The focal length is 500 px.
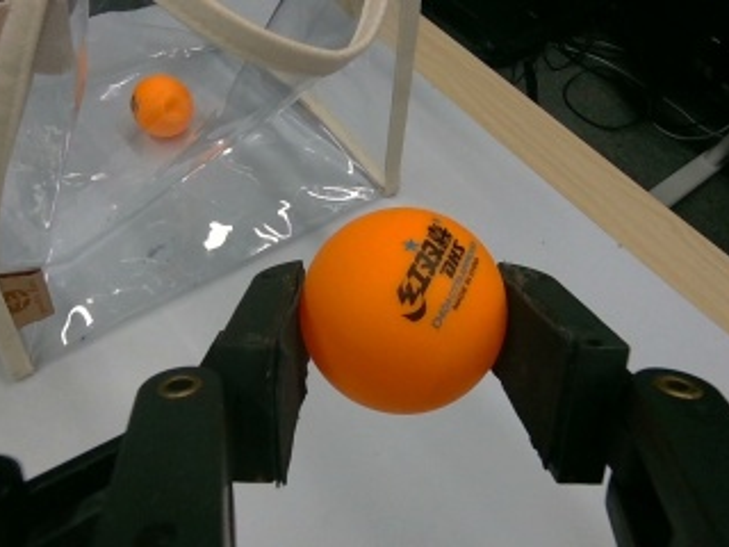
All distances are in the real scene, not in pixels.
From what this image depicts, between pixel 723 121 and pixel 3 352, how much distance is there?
1859 mm

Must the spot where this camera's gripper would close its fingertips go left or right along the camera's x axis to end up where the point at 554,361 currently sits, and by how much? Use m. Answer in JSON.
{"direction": "right", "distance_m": 0.021}

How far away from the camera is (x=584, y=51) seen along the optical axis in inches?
64.58

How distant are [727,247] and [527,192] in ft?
3.982

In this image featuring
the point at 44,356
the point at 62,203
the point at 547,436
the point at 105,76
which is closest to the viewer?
the point at 547,436

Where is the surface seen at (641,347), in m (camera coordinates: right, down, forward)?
(0.172, 0.046, 0.308)

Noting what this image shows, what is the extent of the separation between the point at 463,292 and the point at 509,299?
1.2cm

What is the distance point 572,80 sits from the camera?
5.094 feet

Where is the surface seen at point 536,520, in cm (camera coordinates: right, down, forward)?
(8.5, 12.2, 24.4)

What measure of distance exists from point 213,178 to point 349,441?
19.3 centimetres

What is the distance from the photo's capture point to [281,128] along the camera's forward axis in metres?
0.367

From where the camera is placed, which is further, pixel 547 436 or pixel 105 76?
pixel 105 76

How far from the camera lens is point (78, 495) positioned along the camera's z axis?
0.063 meters

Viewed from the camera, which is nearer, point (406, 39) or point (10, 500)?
point (10, 500)

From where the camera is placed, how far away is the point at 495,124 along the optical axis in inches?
17.28

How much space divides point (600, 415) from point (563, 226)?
308 mm

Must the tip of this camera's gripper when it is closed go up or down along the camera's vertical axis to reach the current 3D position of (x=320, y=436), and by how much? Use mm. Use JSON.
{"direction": "down", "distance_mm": 76}

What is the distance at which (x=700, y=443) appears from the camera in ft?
0.185

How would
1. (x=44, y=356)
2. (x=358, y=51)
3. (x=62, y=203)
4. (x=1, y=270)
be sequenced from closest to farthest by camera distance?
1. (x=358, y=51)
2. (x=1, y=270)
3. (x=44, y=356)
4. (x=62, y=203)

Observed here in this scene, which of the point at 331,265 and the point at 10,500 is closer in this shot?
the point at 10,500

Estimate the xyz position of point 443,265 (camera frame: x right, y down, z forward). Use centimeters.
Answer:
(1.3, -0.1, 8.3)

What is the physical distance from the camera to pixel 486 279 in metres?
0.087

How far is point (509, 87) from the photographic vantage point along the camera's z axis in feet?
1.559

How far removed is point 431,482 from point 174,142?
0.897ft

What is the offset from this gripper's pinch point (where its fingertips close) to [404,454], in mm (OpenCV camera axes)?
(13, 86, 139)

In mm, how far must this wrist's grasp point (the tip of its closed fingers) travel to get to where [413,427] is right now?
166

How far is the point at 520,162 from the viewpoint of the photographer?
386mm
